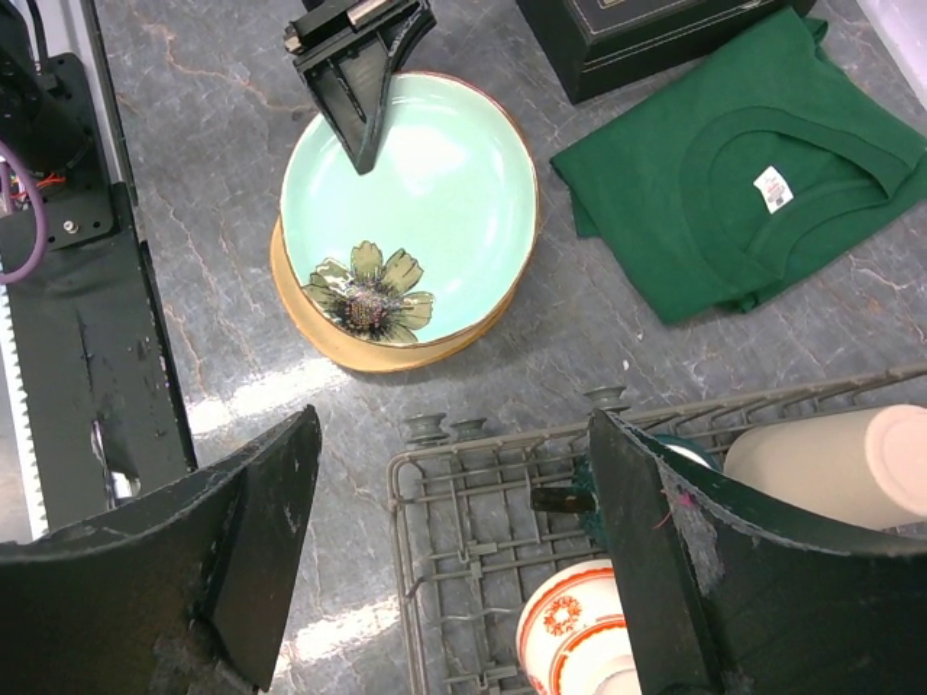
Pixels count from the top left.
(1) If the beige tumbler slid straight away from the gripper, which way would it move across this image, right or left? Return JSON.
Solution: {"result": "right"}
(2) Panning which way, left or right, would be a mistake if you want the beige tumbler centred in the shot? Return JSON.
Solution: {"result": "left"}
